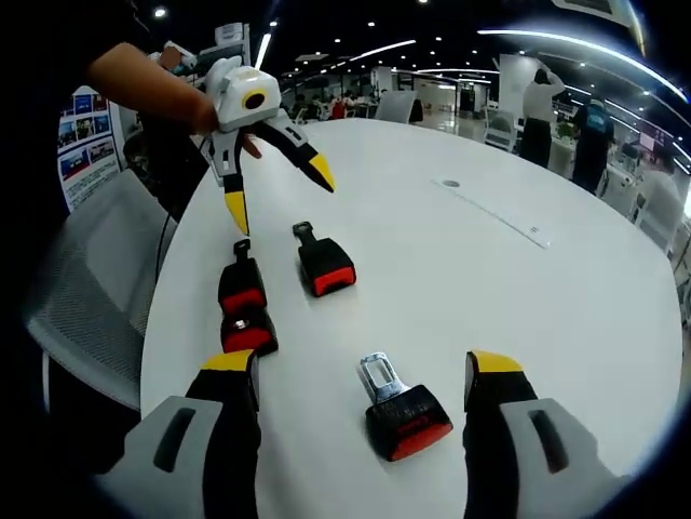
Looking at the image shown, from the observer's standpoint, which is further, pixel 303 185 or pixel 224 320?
pixel 303 185

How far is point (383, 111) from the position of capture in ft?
5.04

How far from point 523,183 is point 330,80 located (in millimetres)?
6951

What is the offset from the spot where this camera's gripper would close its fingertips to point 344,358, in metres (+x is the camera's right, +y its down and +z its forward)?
(-0.010, 0.028, 0.058)

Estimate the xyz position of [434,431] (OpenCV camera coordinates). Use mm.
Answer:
(53, 114, 106)

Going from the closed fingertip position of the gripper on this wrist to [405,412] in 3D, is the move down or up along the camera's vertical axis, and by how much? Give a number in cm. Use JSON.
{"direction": "down", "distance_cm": 4.3}

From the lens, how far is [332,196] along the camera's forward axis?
438 millimetres

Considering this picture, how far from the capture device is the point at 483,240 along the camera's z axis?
0.976 feet

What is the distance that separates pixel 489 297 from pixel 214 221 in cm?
49.3

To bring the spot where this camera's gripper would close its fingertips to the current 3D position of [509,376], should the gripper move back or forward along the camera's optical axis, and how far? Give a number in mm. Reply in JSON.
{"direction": "back", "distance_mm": 66}

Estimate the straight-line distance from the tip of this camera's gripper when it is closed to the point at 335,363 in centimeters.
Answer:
6.5

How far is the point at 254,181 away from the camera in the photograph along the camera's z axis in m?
0.57

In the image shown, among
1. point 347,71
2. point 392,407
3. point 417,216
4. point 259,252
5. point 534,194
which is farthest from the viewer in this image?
point 347,71

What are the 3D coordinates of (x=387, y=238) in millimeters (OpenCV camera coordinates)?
(49, -23, 315)

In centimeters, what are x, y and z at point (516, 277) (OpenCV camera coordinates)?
(20.9, 2.9, 23.4)

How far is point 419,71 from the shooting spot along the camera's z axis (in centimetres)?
479.9

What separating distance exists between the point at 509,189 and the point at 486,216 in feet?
0.65

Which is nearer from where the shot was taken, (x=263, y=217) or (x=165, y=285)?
(x=165, y=285)

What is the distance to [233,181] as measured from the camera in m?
0.22

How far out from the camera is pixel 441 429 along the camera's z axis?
0.11m

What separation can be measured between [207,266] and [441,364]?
328mm

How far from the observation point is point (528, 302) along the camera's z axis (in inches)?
7.97

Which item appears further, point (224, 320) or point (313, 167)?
point (313, 167)

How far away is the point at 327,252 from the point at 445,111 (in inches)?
259.65

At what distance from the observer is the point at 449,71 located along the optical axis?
4.42 m

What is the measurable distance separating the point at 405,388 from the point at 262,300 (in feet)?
0.52

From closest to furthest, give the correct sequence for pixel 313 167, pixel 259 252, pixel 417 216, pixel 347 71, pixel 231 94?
pixel 231 94 → pixel 313 167 → pixel 259 252 → pixel 417 216 → pixel 347 71
